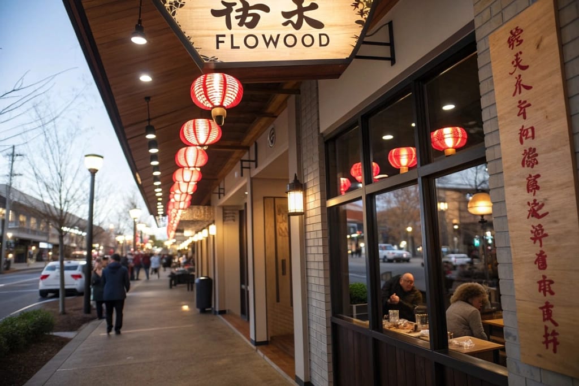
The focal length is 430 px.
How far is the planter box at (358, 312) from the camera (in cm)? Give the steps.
Opposite edges: (363, 303), (363, 321)
True size ≈ 19.1 cm
Apparent size = 321 - 303 = 18 px
Depth = focal length × true size / apparent size = 430 × 19.1 / 18 = 456.3 cm
